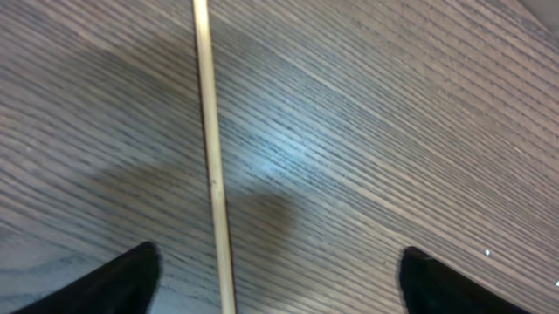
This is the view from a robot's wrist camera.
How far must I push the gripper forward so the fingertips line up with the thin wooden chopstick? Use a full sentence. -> The approach depth from the fingertips to the thin wooden chopstick is about 2.9in.
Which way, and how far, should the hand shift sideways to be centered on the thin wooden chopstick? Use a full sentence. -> The lateral shift required before the jaws line up with the thin wooden chopstick is 1.4in to the left.
